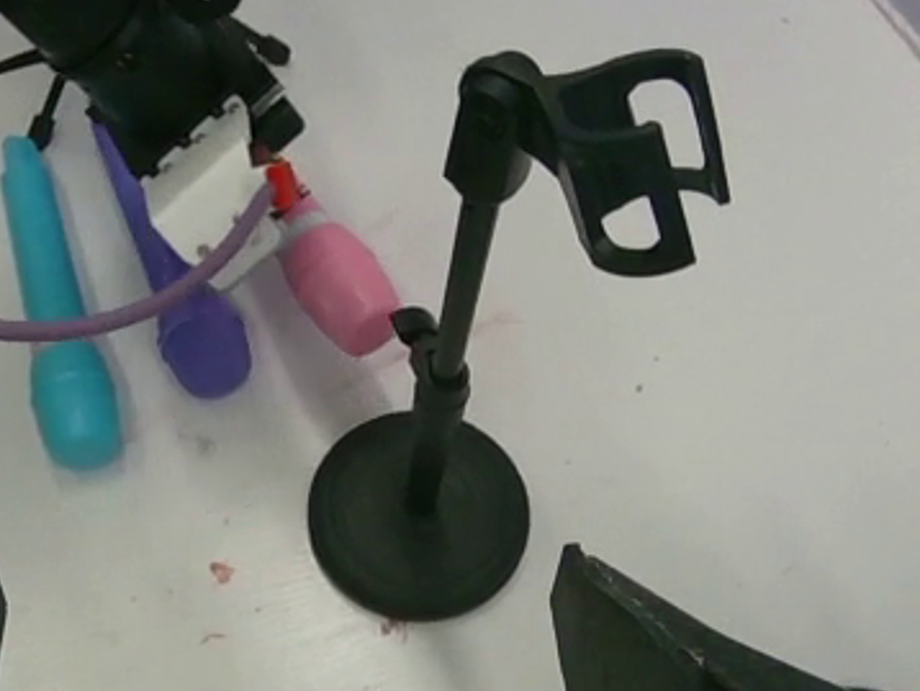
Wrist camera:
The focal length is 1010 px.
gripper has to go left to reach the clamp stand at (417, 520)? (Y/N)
N
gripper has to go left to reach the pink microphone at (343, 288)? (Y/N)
N
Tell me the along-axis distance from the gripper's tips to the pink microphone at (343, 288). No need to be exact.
30 cm
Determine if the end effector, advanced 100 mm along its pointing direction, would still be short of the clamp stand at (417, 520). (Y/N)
Y
